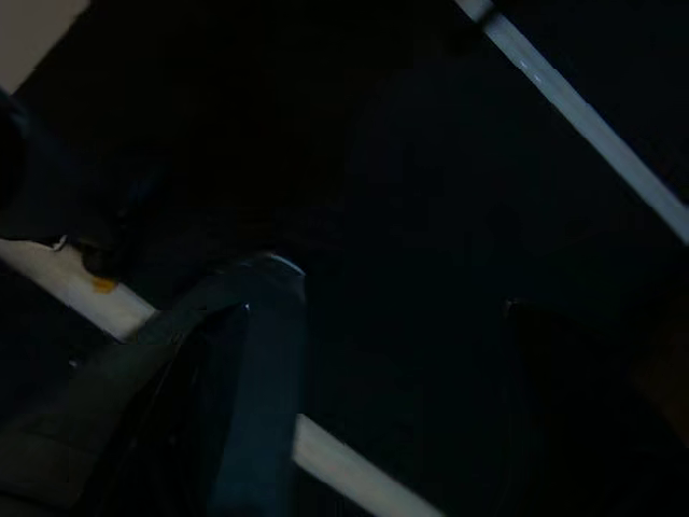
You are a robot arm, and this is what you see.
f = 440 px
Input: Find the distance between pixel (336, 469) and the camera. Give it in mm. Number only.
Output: 637
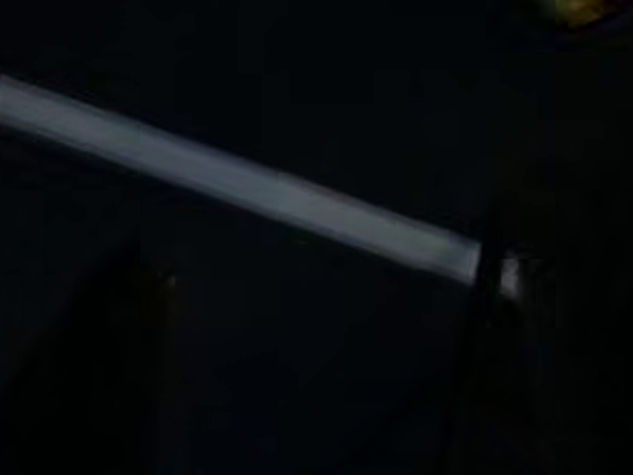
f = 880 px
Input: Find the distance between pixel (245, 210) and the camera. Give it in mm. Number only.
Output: 762
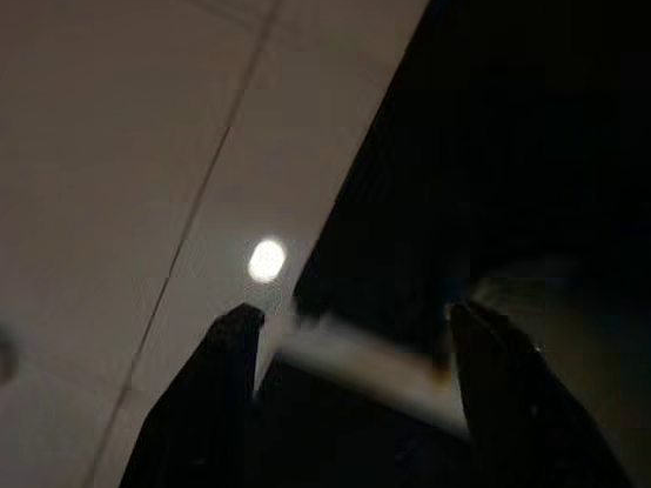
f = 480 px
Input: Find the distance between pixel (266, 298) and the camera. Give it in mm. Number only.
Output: 702
